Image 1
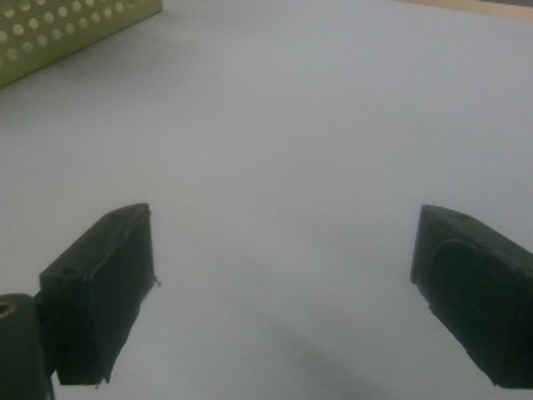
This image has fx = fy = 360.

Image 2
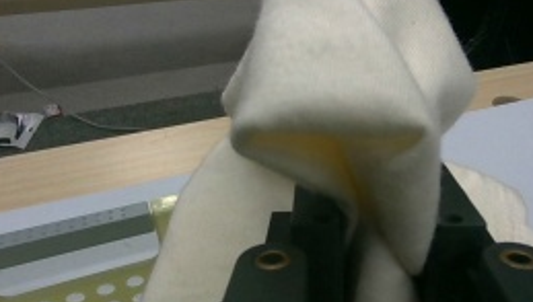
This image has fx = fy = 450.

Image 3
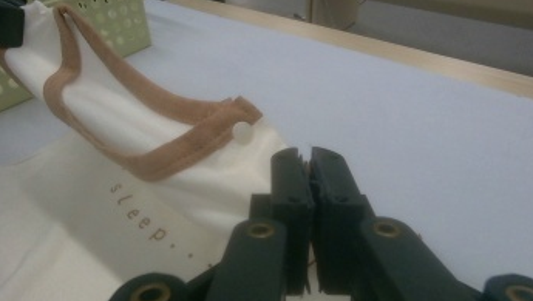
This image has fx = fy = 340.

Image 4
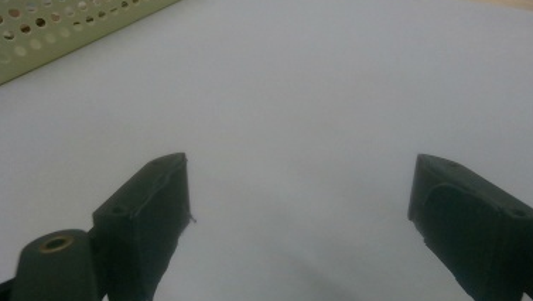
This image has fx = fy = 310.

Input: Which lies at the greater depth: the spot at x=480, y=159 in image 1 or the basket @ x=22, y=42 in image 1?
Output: The basket @ x=22, y=42 in image 1.
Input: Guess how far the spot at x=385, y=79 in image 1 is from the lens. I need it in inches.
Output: Approximately 11.1 in.
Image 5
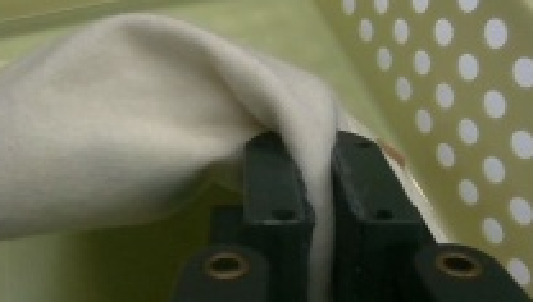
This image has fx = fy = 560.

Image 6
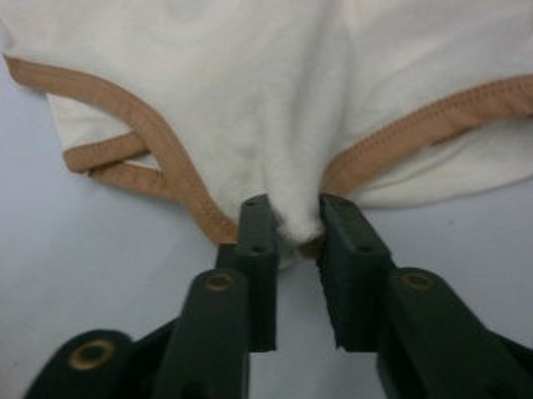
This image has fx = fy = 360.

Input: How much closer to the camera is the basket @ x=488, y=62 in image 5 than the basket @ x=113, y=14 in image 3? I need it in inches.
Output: 8.3 in.
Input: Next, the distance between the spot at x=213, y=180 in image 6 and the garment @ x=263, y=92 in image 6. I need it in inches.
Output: Approximately 1.5 in.
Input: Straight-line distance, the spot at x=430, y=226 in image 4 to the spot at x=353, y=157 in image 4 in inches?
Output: Approximately 4.3 in.
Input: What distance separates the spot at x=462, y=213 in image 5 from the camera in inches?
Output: Approximately 7.7 in.
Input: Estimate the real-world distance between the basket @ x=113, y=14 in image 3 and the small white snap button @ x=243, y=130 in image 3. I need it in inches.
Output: Approximately 11.7 in.
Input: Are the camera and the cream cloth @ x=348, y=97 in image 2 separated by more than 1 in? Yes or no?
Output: Yes.
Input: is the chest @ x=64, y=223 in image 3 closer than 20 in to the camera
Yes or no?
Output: Yes.
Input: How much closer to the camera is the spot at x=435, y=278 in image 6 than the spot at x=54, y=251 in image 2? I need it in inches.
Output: 6.3 in.
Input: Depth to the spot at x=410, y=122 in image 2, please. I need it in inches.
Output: Approximately 2.4 in.
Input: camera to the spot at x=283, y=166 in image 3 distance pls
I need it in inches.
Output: Approximately 3.8 in.
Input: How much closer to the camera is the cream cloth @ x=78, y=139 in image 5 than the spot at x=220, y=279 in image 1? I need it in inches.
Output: 2.5 in.
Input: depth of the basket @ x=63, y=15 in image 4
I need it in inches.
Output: Approximately 12.5 in.
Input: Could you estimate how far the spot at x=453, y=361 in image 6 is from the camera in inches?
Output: Approximately 2.0 in.
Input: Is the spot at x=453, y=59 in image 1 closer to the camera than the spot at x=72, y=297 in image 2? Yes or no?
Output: No.
